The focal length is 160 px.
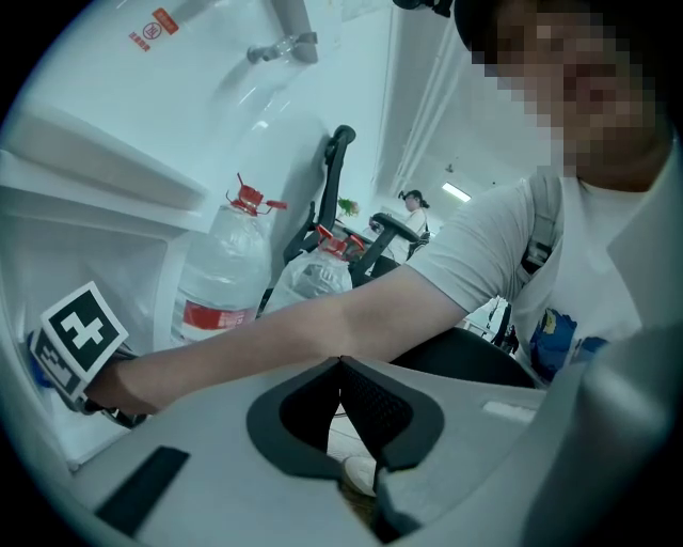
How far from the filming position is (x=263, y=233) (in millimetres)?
356

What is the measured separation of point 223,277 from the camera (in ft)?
0.931

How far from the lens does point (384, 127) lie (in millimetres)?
1736

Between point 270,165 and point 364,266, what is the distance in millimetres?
588

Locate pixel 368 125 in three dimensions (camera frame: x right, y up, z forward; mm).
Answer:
(271, 1474, 1269)

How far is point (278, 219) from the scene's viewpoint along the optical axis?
0.815 meters

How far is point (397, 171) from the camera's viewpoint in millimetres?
3009

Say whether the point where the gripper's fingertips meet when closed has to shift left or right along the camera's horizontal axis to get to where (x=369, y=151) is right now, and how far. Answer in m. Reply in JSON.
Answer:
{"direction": "right", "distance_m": 0.349}

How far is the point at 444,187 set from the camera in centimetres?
280.2

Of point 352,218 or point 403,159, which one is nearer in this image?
point 352,218

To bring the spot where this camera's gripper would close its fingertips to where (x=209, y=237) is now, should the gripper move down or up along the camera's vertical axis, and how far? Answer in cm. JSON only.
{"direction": "up", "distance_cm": 12.1}

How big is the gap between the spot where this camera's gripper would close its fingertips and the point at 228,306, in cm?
32.3

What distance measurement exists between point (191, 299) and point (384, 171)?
406.3 cm

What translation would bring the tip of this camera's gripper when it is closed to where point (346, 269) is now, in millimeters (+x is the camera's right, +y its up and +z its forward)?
(8, 64, 430)

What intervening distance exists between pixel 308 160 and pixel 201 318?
895 millimetres

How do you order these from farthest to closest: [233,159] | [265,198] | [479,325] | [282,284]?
[479,325] → [265,198] → [282,284] → [233,159]

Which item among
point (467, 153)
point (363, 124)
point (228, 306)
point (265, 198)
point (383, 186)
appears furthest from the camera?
point (383, 186)

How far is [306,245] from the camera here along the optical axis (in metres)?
0.692

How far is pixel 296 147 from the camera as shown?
641mm

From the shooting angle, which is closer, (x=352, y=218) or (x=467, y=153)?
(x=352, y=218)

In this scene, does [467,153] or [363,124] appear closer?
[363,124]

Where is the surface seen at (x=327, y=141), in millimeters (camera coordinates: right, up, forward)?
(-89, 810, 832)

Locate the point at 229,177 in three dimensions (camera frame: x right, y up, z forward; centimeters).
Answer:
(-15.9, 13.6, 18.4)

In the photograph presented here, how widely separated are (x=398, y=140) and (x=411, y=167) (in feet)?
1.985

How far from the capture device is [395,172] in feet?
10.205

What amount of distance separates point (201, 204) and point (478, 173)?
4360 millimetres

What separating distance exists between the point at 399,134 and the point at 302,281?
312.0 cm
